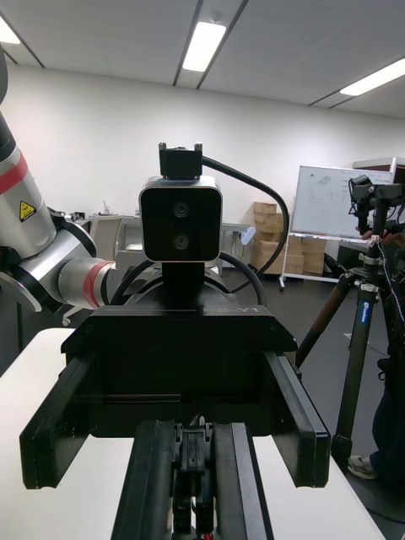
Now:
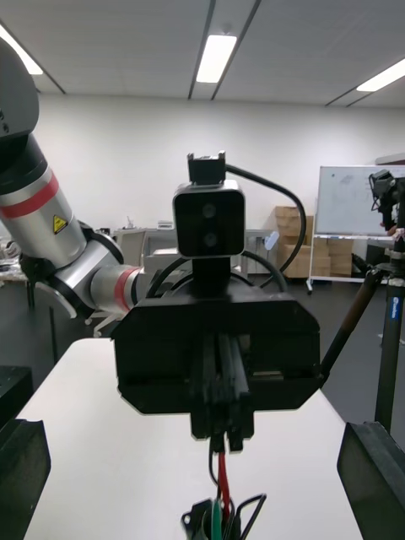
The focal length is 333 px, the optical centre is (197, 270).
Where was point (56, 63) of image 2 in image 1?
[35, 34]
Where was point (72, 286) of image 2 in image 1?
[39, 278]
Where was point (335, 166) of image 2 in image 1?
[314, 167]
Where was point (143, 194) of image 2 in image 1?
[122, 180]
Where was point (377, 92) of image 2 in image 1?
[359, 97]
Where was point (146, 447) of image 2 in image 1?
[111, 445]
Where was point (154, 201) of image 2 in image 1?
[133, 188]
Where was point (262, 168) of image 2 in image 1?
[243, 163]
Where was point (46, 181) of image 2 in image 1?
[14, 163]
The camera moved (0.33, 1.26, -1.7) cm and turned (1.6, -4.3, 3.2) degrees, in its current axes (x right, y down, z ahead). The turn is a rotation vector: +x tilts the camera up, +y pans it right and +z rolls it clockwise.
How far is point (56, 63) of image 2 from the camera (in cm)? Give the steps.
In image 1: (35, 34)
Lens distortion: too large to triangulate
Depth ≈ 393.4 cm
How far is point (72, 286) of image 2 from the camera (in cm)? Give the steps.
In image 1: (39, 278)
Lens distortion: small
Without the rotation = (39, 278) rotated by (-1.6, 4.3, -3.2) degrees = (69, 295)
Disparity in y = 295 − 286 = 9 px, too small to triangulate
Depth ≈ 44.2 cm
